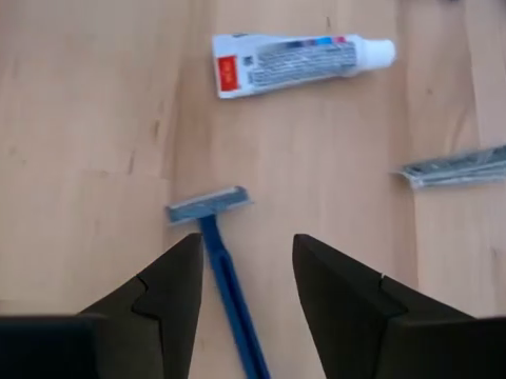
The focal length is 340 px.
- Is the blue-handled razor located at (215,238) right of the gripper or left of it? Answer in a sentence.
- The answer is left.
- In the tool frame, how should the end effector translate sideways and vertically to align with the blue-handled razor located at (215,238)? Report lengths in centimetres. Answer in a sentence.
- Go 1.2 cm left and 2.5 cm down.
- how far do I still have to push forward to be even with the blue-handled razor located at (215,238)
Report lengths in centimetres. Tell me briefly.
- 5.8 cm.
